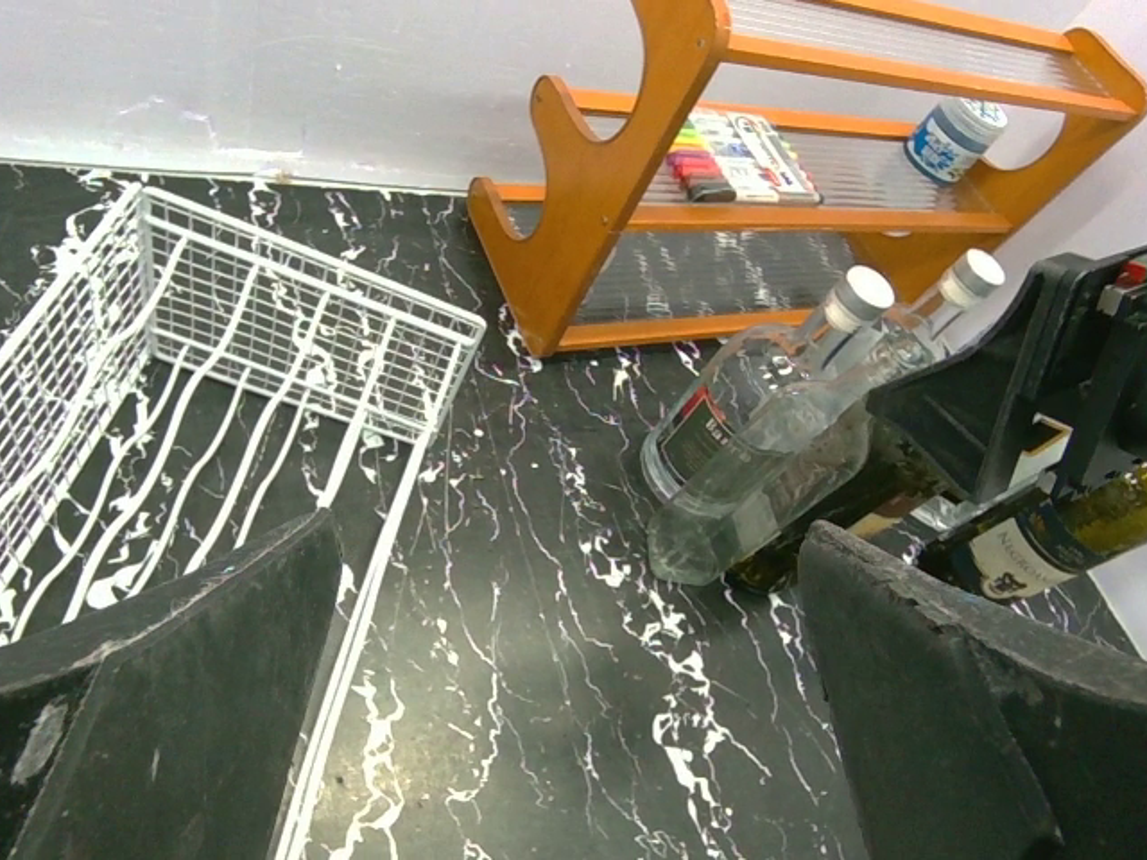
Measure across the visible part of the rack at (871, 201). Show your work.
Actual size ≈ 57.7 cm
Opposite edges: (470, 190), (1138, 118)
Size in pixels = √((1138 - 470)² + (190 - 118)²) = 672 px
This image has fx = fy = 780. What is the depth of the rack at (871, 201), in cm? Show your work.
Depth = focal length × actual size / size in pixels = 780 × 57.7 / 672 = 67.0 cm
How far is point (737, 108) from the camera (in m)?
0.656
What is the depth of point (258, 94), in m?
0.605
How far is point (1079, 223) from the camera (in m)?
0.800
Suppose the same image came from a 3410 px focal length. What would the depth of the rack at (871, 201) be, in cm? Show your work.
Depth = focal length × actual size / size in pixels = 3410 × 57.7 / 672 = 292.8 cm
